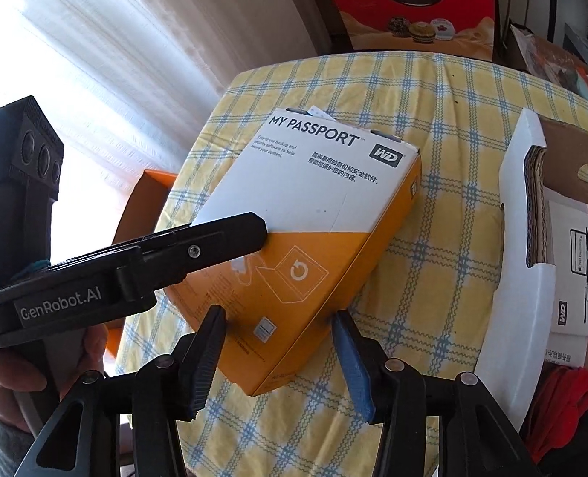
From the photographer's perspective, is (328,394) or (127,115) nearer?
(328,394)

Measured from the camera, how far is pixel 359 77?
0.648 ft

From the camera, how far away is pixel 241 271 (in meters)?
0.13

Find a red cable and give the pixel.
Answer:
(562, 395)

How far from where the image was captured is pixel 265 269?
122 millimetres

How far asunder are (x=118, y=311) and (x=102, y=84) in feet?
1.21

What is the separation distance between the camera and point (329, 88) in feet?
0.68

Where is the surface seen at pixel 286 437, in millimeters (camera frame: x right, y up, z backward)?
(-2, -118, -123)

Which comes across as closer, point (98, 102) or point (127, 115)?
point (98, 102)

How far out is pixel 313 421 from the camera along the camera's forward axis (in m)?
0.12

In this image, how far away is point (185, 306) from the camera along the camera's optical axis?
0.444ft

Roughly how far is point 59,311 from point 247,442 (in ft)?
0.45

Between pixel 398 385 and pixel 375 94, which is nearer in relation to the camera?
pixel 398 385

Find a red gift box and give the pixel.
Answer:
(413, 0)

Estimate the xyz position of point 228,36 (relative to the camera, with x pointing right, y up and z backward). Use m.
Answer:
(-0.084, 0.276, -0.271)

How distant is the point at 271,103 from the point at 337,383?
0.779ft

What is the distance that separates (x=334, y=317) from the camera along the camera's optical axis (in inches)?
4.41

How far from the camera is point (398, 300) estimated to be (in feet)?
0.43

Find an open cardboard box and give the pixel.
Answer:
(541,199)

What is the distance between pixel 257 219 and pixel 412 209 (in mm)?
92
